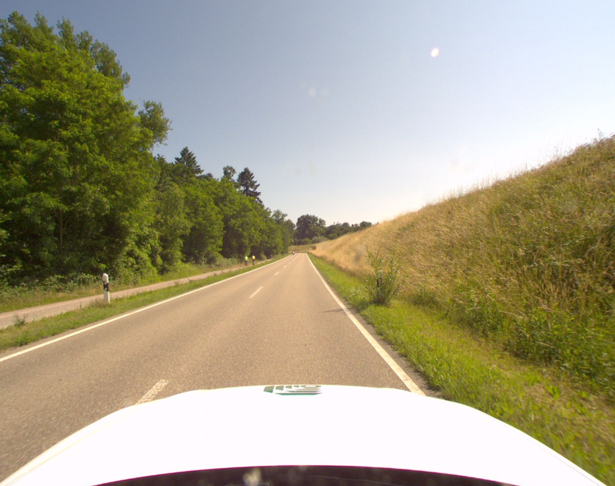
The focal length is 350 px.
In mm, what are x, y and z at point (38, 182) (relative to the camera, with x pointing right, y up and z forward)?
(-14779, 3265, 18539)

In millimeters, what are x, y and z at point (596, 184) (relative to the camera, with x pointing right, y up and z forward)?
(7270, 1447, 9418)

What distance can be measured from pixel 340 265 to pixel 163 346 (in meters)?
22.1

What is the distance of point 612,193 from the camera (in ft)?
27.6

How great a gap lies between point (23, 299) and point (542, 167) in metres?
21.4

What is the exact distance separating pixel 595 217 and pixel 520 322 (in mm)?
3456

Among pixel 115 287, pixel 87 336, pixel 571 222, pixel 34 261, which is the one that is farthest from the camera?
pixel 115 287

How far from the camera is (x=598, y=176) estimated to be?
922cm

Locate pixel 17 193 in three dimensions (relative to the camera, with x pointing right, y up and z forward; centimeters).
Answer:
(-1179, 200, 1367)

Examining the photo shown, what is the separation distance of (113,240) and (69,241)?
2752mm

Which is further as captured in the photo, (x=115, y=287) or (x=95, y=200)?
(x=115, y=287)

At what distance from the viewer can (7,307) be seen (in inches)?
484

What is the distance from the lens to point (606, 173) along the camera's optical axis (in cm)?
971

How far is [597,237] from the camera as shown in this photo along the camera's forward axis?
6925 millimetres

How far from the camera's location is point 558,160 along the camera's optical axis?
13803 mm

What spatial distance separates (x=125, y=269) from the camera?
2155 centimetres

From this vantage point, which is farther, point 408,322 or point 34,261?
point 34,261

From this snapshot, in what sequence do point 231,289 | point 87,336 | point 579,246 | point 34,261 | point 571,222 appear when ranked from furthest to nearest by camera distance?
point 34,261 > point 231,289 > point 571,222 > point 579,246 > point 87,336

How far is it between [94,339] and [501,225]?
10.1m

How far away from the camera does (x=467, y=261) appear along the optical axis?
10978 millimetres

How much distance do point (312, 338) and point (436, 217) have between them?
15.5 meters

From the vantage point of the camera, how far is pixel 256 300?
11.2 m

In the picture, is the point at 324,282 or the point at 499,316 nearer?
the point at 499,316
